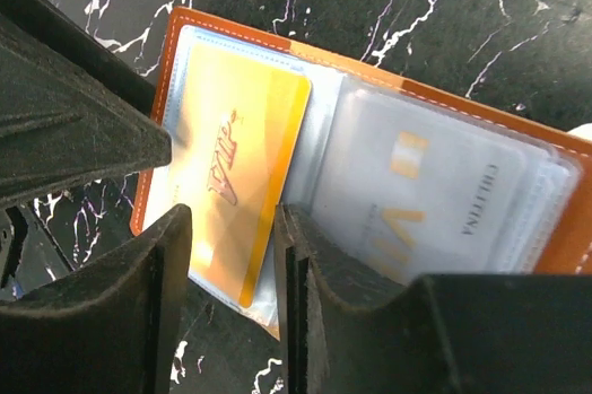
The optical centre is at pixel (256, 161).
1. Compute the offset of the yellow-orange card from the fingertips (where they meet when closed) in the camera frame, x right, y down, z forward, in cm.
(0.1, -3.4, 0.3)
